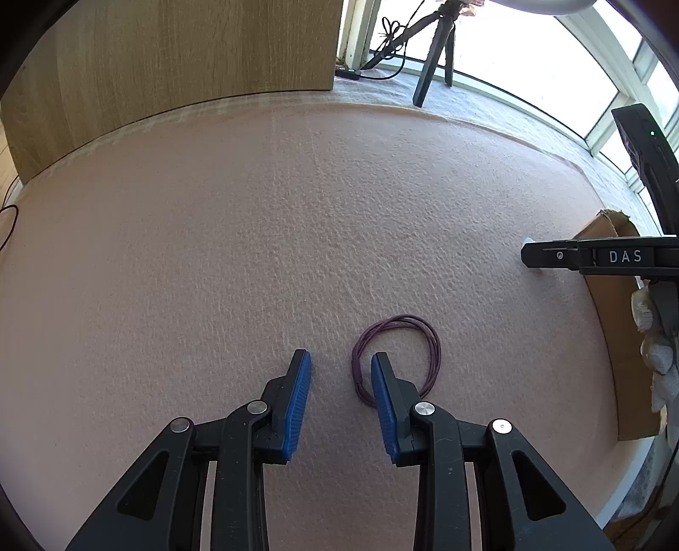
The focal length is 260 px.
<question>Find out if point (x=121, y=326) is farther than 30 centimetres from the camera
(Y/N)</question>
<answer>N</answer>
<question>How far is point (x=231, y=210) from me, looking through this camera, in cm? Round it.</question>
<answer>16</answer>
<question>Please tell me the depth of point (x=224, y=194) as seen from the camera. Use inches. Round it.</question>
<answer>7</answer>
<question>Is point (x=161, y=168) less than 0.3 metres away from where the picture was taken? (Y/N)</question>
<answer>Y</answer>
